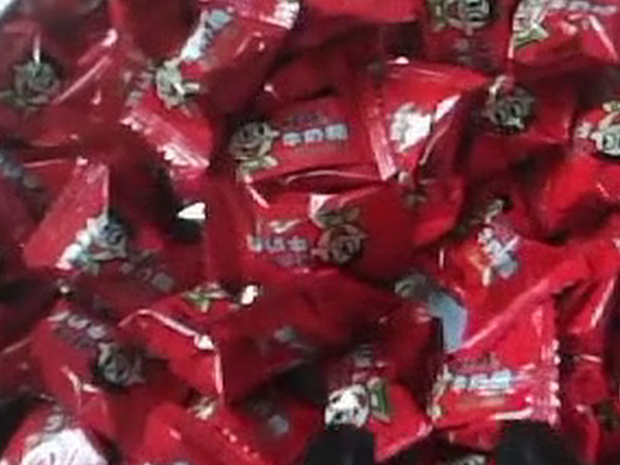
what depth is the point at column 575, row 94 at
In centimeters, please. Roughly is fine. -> 22 centimeters.
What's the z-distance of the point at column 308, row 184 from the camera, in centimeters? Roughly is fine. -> 23 centimeters.
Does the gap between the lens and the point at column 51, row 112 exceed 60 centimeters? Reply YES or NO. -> NO.
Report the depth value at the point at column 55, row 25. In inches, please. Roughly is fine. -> 11 inches.
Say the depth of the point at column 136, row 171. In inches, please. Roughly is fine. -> 10 inches.
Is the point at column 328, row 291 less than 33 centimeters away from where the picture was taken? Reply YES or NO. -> YES.
